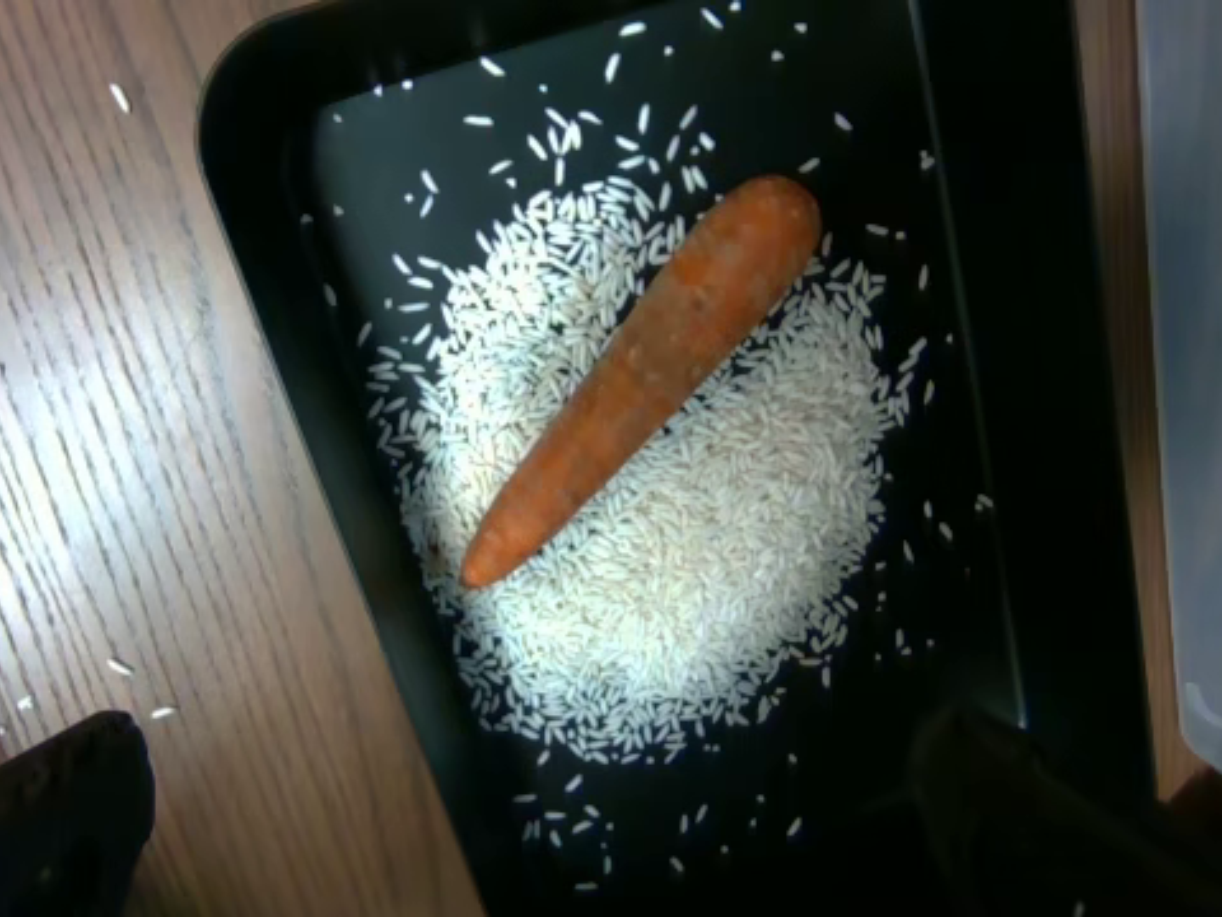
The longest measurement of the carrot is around 13 centimetres.
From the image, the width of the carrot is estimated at 2 centimetres.
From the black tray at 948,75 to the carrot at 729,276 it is 8 centimetres.
